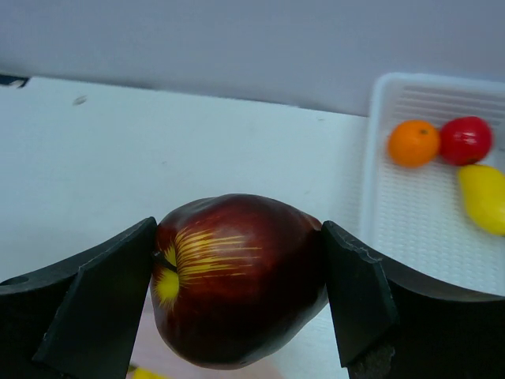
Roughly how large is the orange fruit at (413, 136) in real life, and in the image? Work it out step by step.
Physical size ≈ 7.3 cm
Edge pixels: (413, 120), (413, 167)
Size in the image = 167 − 120 = 47 px
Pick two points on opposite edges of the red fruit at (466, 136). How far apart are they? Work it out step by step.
Physical size ≈ 7.3 cm
Edge pixels: (466, 117), (466, 164)
Size in the image = 164 − 117 = 47 px
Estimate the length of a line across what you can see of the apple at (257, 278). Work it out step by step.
Physical size ≈ 7.4 cm
Edge pixels: (151, 288), (323, 273)
Size in the image = √((323 − 151)² + (288 − 273)²) = 173 px
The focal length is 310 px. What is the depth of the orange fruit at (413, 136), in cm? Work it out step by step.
Depth = focal length × physical size / size in the image = 310 × 7.3 / 47 = 48.1 cm
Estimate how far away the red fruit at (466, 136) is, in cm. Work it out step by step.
Depth = focal length × physical size / size in the image = 310 × 7.3 / 47 = 48.1 cm
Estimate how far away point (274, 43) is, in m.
0.497
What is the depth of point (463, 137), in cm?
46.2
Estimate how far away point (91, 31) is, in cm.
56.1
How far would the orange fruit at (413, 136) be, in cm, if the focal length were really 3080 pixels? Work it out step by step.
Depth = focal length × physical size / size in the image = 3080 × 7.3 / 47 = 478.4 cm
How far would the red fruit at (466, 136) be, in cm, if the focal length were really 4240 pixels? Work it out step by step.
Depth = focal length × physical size / size in the image = 4240 × 7.3 / 47 = 658.6 cm
